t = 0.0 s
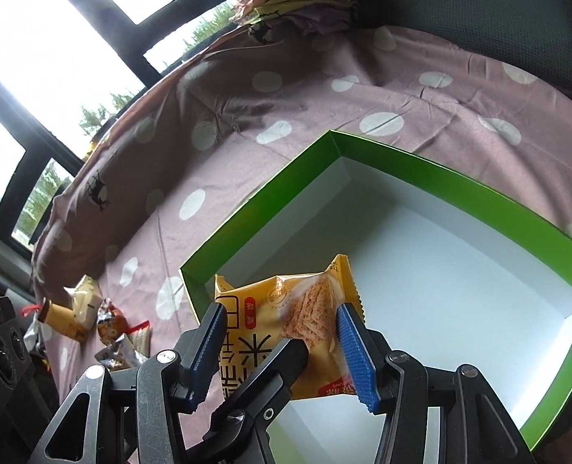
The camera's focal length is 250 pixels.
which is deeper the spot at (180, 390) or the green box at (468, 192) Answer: the green box at (468, 192)
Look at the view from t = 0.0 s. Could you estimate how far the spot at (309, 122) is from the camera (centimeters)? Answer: approx. 41.0 cm
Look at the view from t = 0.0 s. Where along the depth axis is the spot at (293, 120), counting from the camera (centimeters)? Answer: approx. 43.4 cm
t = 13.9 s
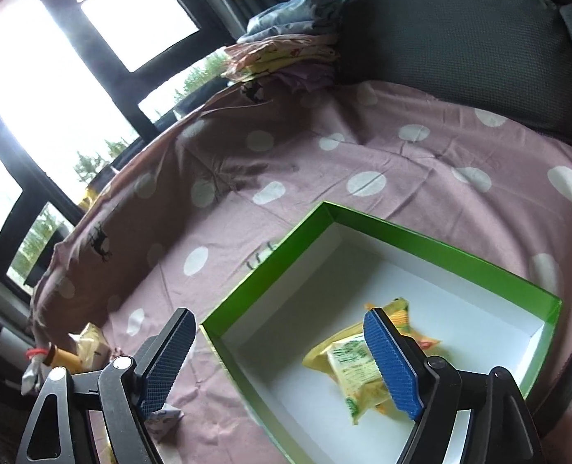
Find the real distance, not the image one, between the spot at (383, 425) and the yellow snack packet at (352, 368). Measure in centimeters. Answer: approx. 7.5 cm
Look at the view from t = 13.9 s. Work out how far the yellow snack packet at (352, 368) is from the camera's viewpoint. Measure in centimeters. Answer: approx. 16.1 cm
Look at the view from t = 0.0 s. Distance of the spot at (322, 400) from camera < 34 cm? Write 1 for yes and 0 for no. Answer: 1
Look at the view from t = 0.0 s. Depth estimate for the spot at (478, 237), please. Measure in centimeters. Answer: approx. 15.5 cm
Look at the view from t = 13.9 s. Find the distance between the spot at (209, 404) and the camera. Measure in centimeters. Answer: approx. 25.1 cm
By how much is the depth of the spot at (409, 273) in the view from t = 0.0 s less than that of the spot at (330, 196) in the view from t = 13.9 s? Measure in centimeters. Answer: 22.7 cm
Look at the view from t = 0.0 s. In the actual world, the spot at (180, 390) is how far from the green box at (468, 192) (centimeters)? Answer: approx. 18.9 cm
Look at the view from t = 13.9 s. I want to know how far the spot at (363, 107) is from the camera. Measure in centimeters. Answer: approx. 55.4 cm
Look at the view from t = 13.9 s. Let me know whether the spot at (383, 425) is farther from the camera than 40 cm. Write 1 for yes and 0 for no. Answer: 0
